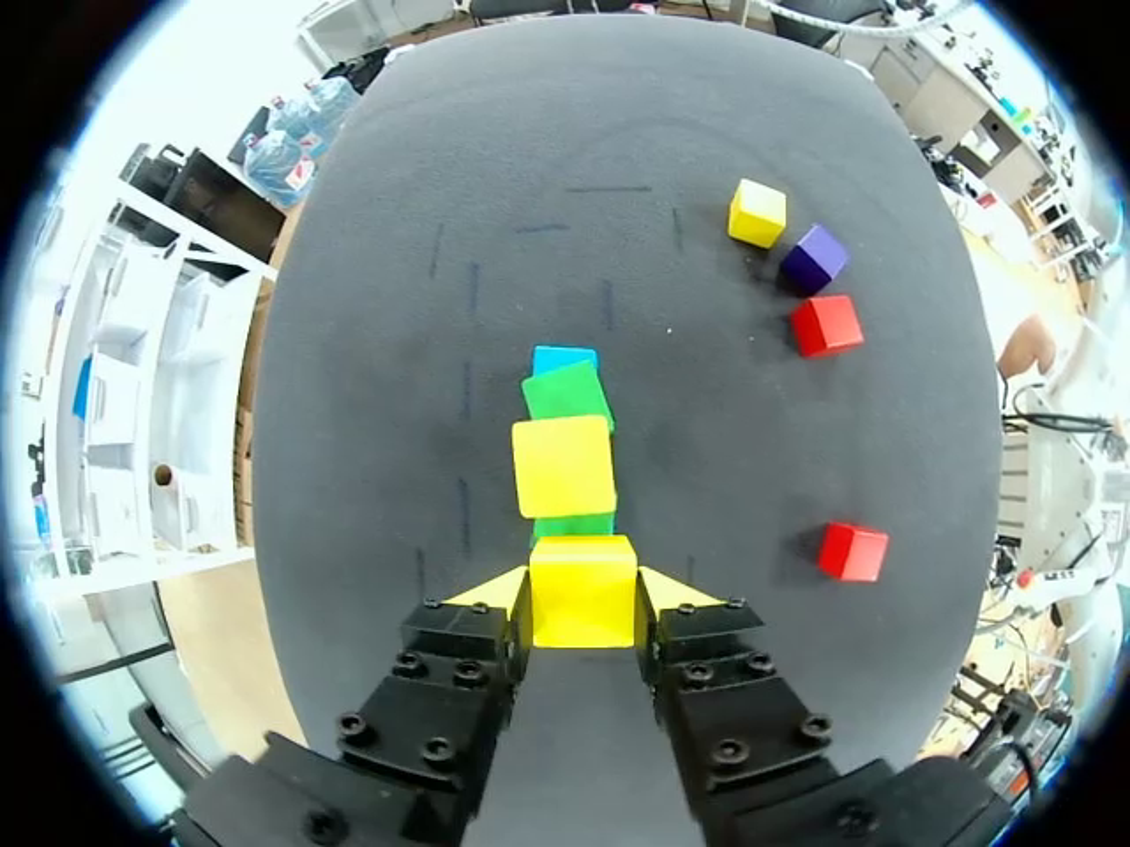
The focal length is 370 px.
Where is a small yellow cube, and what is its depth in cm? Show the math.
Position in the image: (562, 454)
Endpoints: (559, 419), (568, 515)
Apparent size = √((568 - 559)² + (515 - 419)²) = 96 px
Actual size ≈ 3.1 cm
Depth = focal length × actual size / apparent size = 370 × 3.1 / 96 = 11.9 cm
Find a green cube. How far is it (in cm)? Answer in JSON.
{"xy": [567, 392], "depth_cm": 14.7}
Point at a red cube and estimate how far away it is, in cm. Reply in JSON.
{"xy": [853, 551], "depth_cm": 15.8}
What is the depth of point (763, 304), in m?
0.202
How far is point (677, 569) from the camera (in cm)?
19.5
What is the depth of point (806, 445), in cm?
19.3
